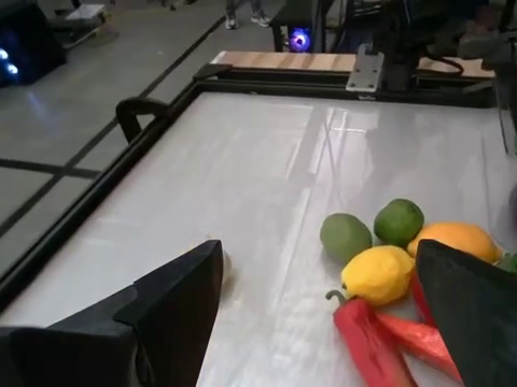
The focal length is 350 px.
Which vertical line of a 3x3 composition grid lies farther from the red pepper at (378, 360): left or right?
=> left
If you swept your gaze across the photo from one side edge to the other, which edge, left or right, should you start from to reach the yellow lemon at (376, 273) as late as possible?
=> left
